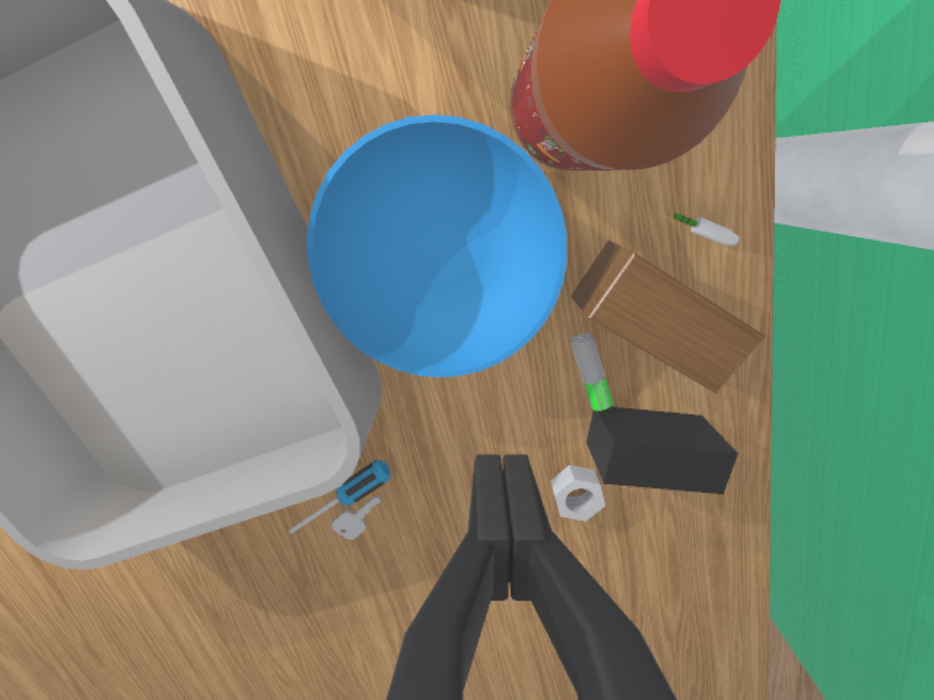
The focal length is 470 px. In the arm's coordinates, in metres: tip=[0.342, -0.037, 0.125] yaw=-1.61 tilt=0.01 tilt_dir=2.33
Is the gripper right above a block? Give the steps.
Block: pixel (664, 317)
Going straight down, the gripper lands at: (485, 325)
Error right in the image ≈ 0.092 m
Error up in the image ≈ 0.016 m
Image right, in the arm's axes = (cos(yaw), sin(yaw)) = (cos(-1.61), sin(-1.61)) = (-0.039, -0.999)
Image up, in the arm's axes = (-sin(yaw), cos(yaw)) = (0.999, -0.039)
Move = error right · image right + error up · image up = 0.092 · (-0.039, -0.999) + 0.016 · (0.999, -0.039) = (0.012, -0.093) m
New position = tip + move = (0.342, -0.037) + (0.012, -0.093) = (0.354, -0.130) m
Distance to move = √(0.012² + (-0.093)²) = 0.094 m
Lined up (within 0.02 m)? 0.094 ≥ 0.02, so no
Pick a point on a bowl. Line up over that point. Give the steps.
Bowl: pixel (437, 245)
Going straight down, the gripper lands at: (485, 325)
Error right in the image ≈ -0.029 m
Error up in the image ≈ 0.046 m
Image right, in the arm's axes = (cos(yaw), sin(yaw)) = (cos(-1.61), sin(-1.61)) = (-0.039, -0.999)
Image up, in the arm's axes = (-sin(yaw), cos(yaw)) = (0.999, -0.039)
Move = error right · image right + error up · image up = -0.029 · (-0.039, -0.999) + 0.046 · (0.999, -0.039) = (0.047, 0.027) m
New position = tip + move = (0.342, -0.037) + (0.047, 0.027) = (0.389, -0.010) m
Distance to move = √(0.047² + 0.027²) = 0.054 m
Already lined up (within 0.02 m)? 0.054 ≥ 0.02, so no
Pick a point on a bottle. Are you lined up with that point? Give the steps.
Bottle: pixel (623, 75)
Going straight down, the gripper lands at: (485, 325)
Error right in the image ≈ 0.034 m
Error up in the image ≈ 0.111 m
Image right, in the arm's axes = (cos(yaw), sin(yaw)) = (cos(-1.61), sin(-1.61)) = (-0.039, -0.999)
Image up, in the arm's axes = (-sin(yaw), cos(yaw)) = (0.999, -0.039)
Move = error right · image right + error up · image up = 0.034 · (-0.039, -0.999) + 0.111 · (0.999, -0.039) = (0.110, -0.038) m
New position = tip + move = (0.342, -0.037) + (0.110, -0.038) = (0.452, -0.075) m
Distance to move = √(0.110² + (-0.038)²) = 0.116 m
Lined up (within 0.02 m)? 0.116 ≥ 0.02, so no
